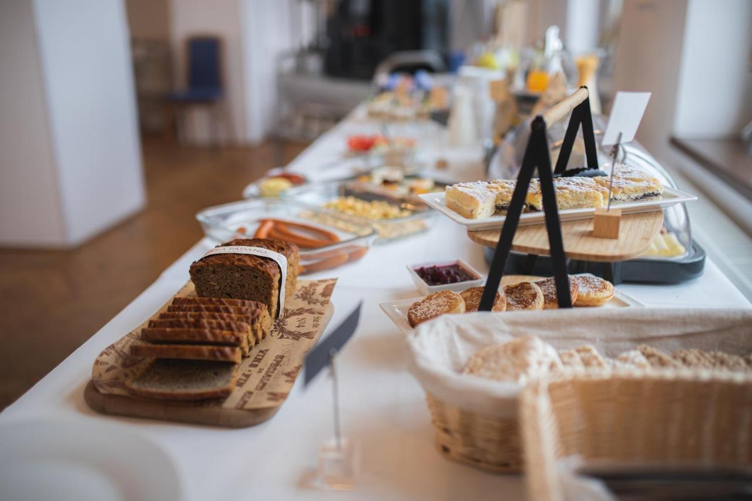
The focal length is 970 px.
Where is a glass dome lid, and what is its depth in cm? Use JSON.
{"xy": [628, 155], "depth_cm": 132.1}
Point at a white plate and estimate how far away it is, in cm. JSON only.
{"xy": [563, 214], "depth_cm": 106.8}
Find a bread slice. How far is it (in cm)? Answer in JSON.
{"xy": [184, 380], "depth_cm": 100.4}
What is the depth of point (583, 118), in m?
1.150
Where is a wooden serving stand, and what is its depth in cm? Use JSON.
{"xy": [555, 228], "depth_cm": 98.5}
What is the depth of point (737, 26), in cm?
189.6
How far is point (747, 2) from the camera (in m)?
1.876
